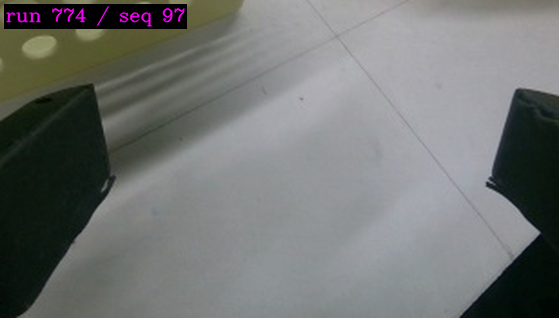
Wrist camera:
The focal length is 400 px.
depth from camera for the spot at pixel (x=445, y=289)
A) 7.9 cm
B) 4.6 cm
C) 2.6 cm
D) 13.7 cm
D
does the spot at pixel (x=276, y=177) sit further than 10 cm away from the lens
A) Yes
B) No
A
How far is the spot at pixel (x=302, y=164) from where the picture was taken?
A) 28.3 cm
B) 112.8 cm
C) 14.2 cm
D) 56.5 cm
C
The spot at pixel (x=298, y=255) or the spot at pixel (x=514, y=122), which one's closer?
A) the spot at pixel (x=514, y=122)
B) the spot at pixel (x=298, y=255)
A
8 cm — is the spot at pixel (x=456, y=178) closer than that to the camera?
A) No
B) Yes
A
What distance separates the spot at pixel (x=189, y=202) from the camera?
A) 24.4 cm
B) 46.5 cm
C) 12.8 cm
C
